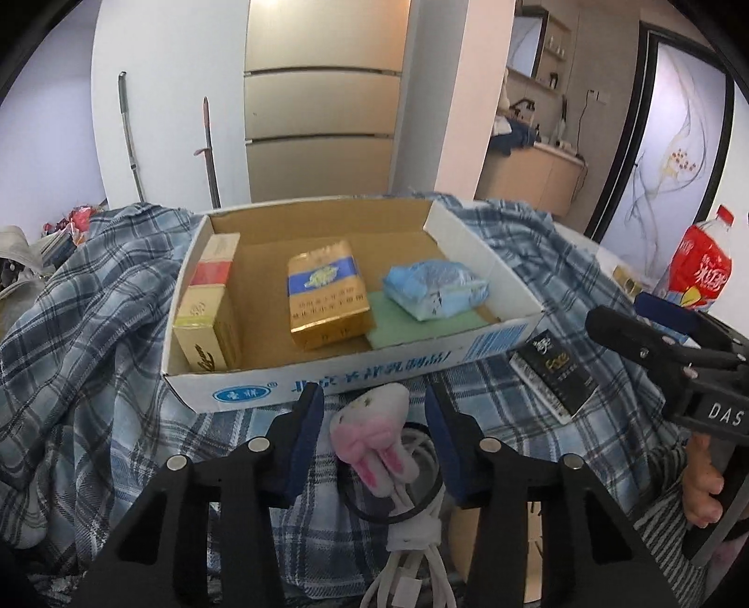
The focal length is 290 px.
Input: How wide is the blue wipes pack where the fingers would close on it? Give it in centimeters. Round it. Number only.
Output: 4
Input: Which of the blue wipes pack and the cardboard box is at the front, depth-wise?
Output: cardboard box
